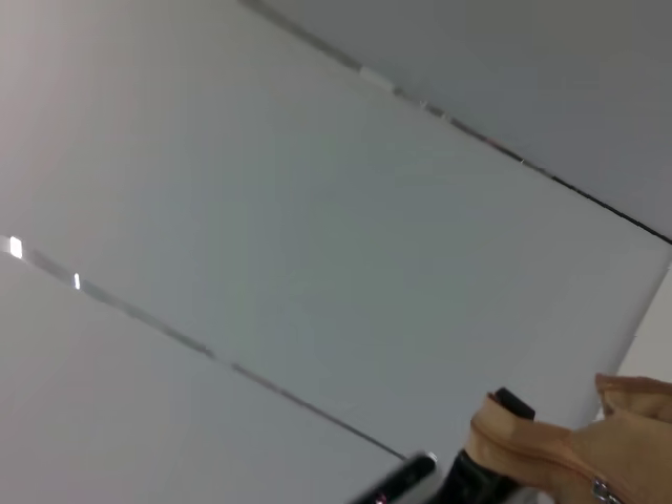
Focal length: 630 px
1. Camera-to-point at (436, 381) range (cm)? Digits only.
81.5
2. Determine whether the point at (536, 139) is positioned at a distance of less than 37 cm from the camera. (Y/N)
N
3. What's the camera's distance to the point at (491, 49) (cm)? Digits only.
66.0
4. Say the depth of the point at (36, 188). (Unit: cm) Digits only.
78.4
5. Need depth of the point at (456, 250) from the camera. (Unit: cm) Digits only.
82.1
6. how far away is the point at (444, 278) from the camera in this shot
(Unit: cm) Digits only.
81.9
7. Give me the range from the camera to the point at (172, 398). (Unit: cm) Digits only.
79.1
